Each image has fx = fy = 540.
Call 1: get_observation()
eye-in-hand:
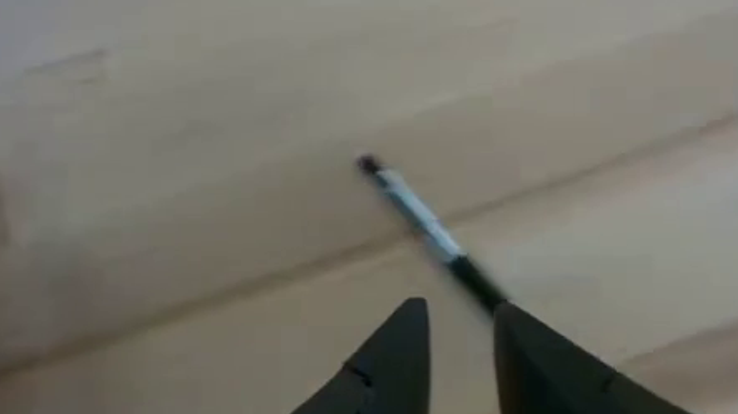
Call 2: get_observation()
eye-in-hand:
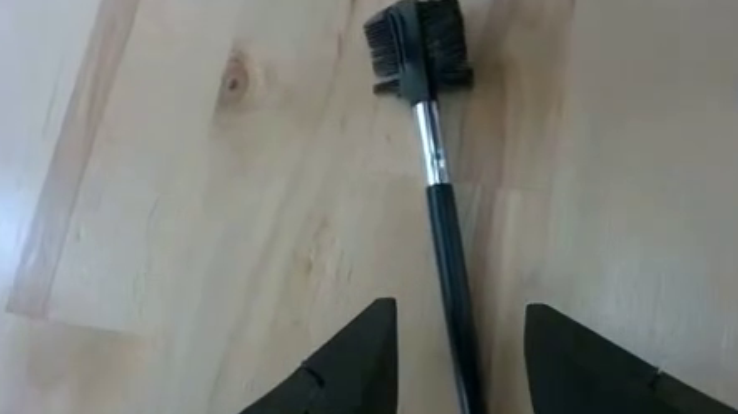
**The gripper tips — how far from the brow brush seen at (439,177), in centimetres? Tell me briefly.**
Around 3.5 centimetres to the brow brush seen at (439,177).

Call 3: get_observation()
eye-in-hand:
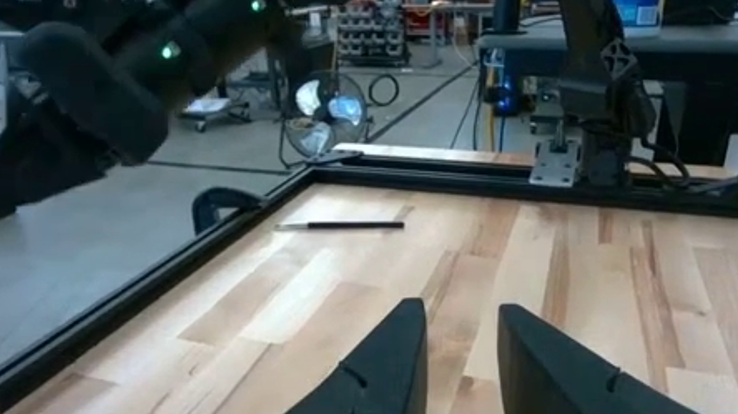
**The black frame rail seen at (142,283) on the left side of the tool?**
yes

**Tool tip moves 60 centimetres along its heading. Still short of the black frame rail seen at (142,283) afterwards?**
no

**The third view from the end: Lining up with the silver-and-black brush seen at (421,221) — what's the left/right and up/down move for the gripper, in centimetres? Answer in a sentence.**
Shift it 1.0 centimetres to the left and 0.7 centimetres up.

